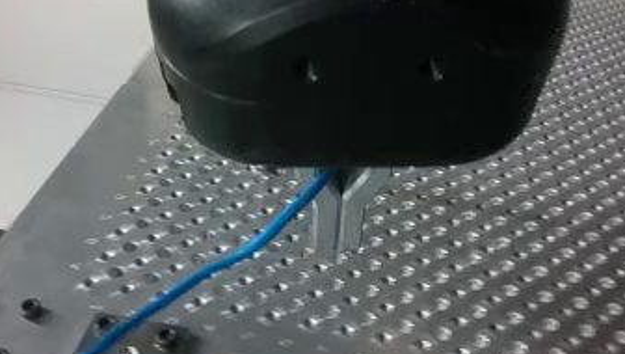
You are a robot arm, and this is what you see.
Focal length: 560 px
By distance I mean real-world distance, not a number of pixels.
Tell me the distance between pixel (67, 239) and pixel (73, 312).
~53 mm
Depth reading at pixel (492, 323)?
~310 mm
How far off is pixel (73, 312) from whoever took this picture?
~284 mm
